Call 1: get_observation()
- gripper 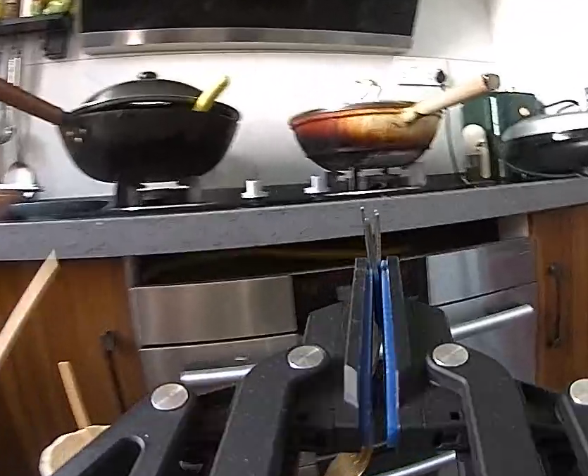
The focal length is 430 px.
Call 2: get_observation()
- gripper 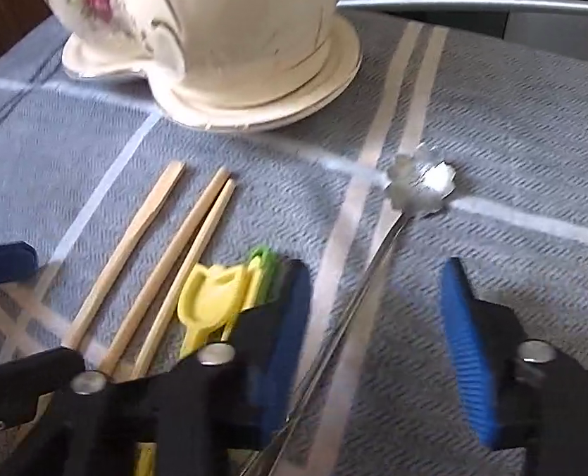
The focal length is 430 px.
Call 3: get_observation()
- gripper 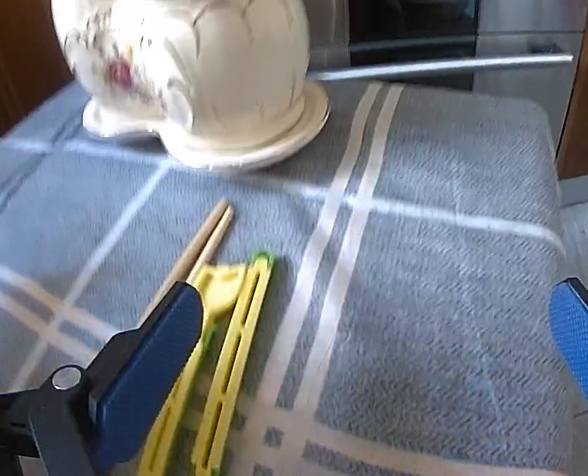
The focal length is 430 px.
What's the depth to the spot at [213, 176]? 24.9 cm
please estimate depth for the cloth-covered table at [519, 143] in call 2 16.7 cm
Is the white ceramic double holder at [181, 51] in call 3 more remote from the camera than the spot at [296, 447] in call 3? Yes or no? yes
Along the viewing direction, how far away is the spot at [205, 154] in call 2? 19.0 cm
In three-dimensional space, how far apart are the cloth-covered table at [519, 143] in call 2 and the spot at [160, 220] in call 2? 15.6 cm
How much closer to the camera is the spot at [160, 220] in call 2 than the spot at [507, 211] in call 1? 39.9 cm
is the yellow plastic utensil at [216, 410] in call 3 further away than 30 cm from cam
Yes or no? no
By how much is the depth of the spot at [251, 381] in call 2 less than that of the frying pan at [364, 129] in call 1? 67.3 cm
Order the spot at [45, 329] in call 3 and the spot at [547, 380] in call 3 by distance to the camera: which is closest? the spot at [547, 380] in call 3
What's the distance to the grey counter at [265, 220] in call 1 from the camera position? 50.2 cm
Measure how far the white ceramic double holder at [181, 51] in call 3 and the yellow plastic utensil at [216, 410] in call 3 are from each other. 14.8 cm
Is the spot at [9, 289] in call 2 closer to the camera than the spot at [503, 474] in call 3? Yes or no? no
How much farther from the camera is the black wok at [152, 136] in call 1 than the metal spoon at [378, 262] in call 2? 50.8 cm
